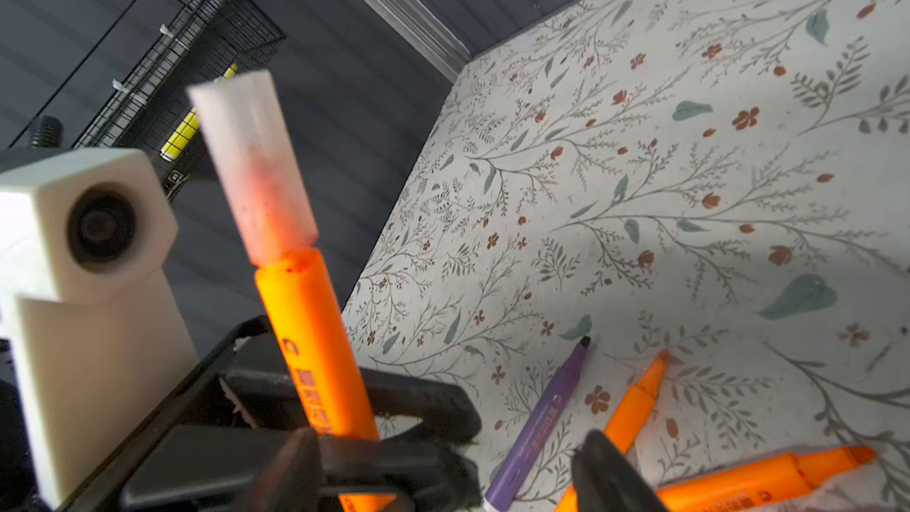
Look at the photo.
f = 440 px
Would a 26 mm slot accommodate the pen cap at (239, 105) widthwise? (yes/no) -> yes
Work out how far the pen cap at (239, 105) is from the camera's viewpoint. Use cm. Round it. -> 8 cm
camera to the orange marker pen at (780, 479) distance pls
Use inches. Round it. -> 7 in
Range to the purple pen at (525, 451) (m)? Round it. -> 0.28 m
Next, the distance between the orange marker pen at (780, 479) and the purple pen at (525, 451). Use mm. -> 140 mm
